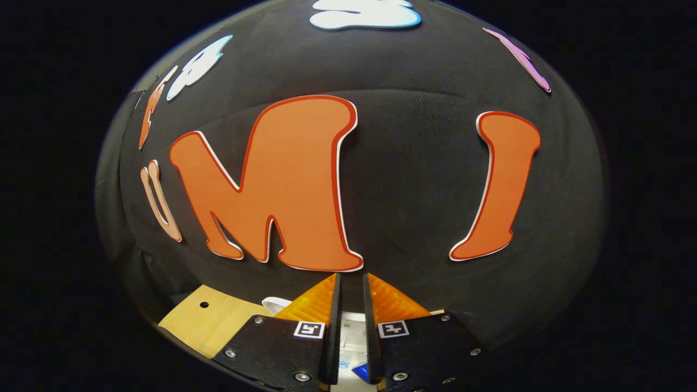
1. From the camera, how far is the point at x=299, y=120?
18 centimeters
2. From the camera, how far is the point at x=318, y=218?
23 centimeters
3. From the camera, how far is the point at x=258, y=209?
22 centimeters
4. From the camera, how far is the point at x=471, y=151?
18 centimeters
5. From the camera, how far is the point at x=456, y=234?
23 centimeters
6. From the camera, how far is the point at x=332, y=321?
7 centimeters
